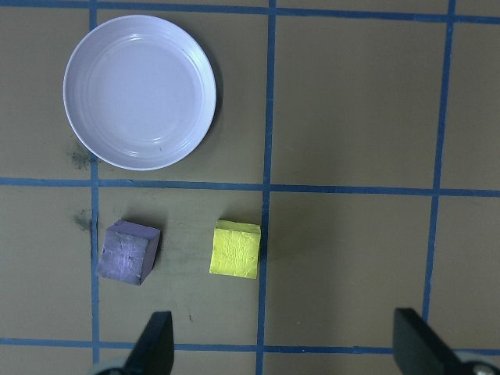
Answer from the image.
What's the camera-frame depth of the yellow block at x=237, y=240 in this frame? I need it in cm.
around 45.7 cm
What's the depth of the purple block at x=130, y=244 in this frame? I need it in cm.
around 45.5 cm
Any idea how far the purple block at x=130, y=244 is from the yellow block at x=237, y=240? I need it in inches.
around 5.3 in
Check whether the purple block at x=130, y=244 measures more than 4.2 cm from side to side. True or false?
true
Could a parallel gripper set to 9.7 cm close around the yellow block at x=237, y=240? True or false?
true
